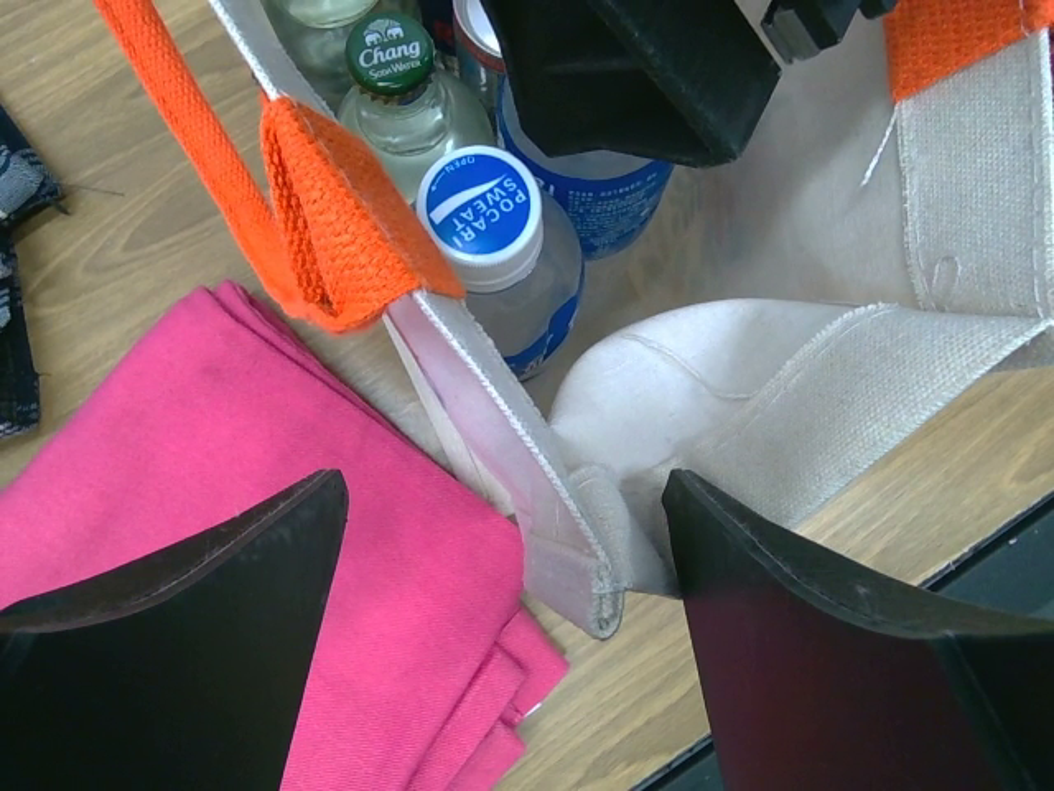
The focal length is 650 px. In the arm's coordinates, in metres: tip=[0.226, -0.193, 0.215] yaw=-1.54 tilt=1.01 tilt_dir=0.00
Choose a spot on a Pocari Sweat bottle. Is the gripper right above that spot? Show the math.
Pocari Sweat bottle: at (503, 234)
Where the gripper would land: (503, 487)
Gap right in the picture ~ 0.000 m
Gap up in the picture ~ 0.057 m
Picture right, in the arm's axes = (cos(yaw), sin(yaw)) = (cos(-1.54), sin(-1.54)) = (0.031, -1.000)
Picture up, in the arm's axes = (-sin(yaw), cos(yaw)) = (1.000, 0.031)
Move = gap right * picture right + gap up * picture up = 0.000 * (0.031, -1.000) + 0.057 * (1.000, 0.031) = (0.057, 0.002) m
Target = tip + move = (0.226, -0.193) + (0.057, 0.002) = (0.283, -0.191) m
Distance to move = sqrt(0.057**2 + 0.002**2) = 0.057 m
Lined up (within 0.02 m)? 0.057 >= 0.02, so no
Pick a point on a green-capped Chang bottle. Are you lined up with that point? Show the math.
Green-capped Chang bottle: at (407, 107)
Where the gripper would land: (503, 487)
Gap right in the picture ~ -0.030 m
Gap up in the picture ~ 0.119 m
Picture right, in the arm's axes = (cos(yaw), sin(yaw)) = (cos(-1.54), sin(-1.54)) = (0.031, -1.000)
Picture up, in the arm's axes = (-sin(yaw), cos(yaw)) = (1.000, 0.031)
Move = gap right * picture right + gap up * picture up = -0.030 * (0.031, -1.000) + 0.119 * (1.000, 0.031) = (0.118, 0.034) m
Target = tip + move = (0.226, -0.193) + (0.118, 0.034) = (0.344, -0.159) m
Distance to move = sqrt(0.118**2 + 0.034**2) = 0.123 m
Lined up (within 0.02 m)? 0.123 >= 0.02, so no
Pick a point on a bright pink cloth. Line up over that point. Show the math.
Bright pink cloth: at (218, 412)
Where the gripper would land: (503, 487)
Gap right in the picture ~ -0.139 m
Gap up in the picture ~ 0.036 m
Picture right, in the arm's axes = (cos(yaw), sin(yaw)) = (cos(-1.54), sin(-1.54)) = (0.031, -1.000)
Picture up, in the arm's axes = (-sin(yaw), cos(yaw)) = (1.000, 0.031)
Move = gap right * picture right + gap up * picture up = -0.139 * (0.031, -1.000) + 0.036 * (1.000, 0.031) = (0.032, 0.140) m
Target = tip + move = (0.226, -0.193) + (0.032, 0.140) = (0.258, -0.053) m
Distance to move = sqrt(0.032**2 + 0.140**2) = 0.144 m
Lined up before moving (within 0.02 m)? 0.144 >= 0.02, so no
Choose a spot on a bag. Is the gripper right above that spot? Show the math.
Bag: at (886, 190)
Where the gripper would land: (503, 487)
Gap right in the picture ~ 0.091 m
Gap up in the picture ~ 0.069 m
Picture right, in the arm's axes = (cos(yaw), sin(yaw)) = (cos(-1.54), sin(-1.54)) = (0.031, -1.000)
Picture up, in the arm's axes = (-sin(yaw), cos(yaw)) = (1.000, 0.031)
Move = gap right * picture right + gap up * picture up = 0.091 * (0.031, -1.000) + 0.069 * (1.000, 0.031) = (0.072, -0.089) m
Target = tip + move = (0.226, -0.193) + (0.072, -0.089) = (0.298, -0.282) m
Distance to move = sqrt(0.072**2 + (-0.089)**2) = 0.114 m
Lined up (within 0.02 m)? 0.114 >= 0.02, so no
